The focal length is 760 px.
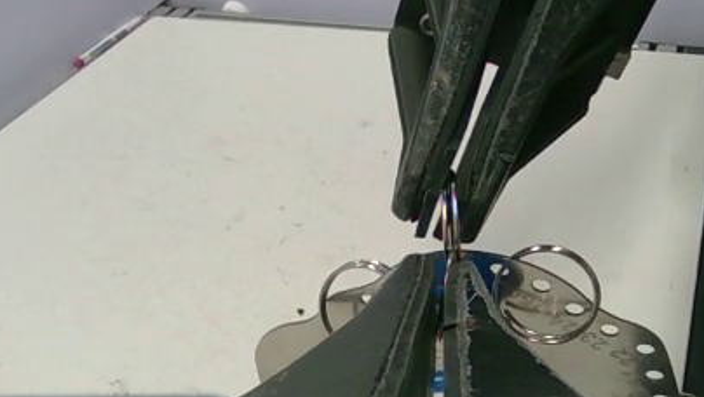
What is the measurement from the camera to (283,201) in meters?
0.66

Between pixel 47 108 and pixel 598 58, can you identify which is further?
pixel 47 108

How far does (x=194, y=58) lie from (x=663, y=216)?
1.878 feet

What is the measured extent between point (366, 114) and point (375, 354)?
0.66 metres

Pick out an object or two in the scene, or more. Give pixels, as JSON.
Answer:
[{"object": "blue key", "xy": [483, 262]}]

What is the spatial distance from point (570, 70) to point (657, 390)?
0.33 meters

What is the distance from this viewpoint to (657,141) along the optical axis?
2.047 feet

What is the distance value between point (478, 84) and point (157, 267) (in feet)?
1.66

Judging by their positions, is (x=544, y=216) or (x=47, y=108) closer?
(x=544, y=216)

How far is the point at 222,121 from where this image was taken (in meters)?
0.78

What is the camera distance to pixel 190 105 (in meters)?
0.82

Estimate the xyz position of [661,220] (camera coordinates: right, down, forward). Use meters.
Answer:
(0.238, 0.017, 0.551)

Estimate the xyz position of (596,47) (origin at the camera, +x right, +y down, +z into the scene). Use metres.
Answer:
(0.061, -0.038, 0.182)

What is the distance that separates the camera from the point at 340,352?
96 mm

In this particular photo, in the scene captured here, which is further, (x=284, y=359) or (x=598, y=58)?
(x=284, y=359)

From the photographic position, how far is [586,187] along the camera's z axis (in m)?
0.60

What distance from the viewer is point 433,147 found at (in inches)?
6.11

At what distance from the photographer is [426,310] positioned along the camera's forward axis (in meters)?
0.12
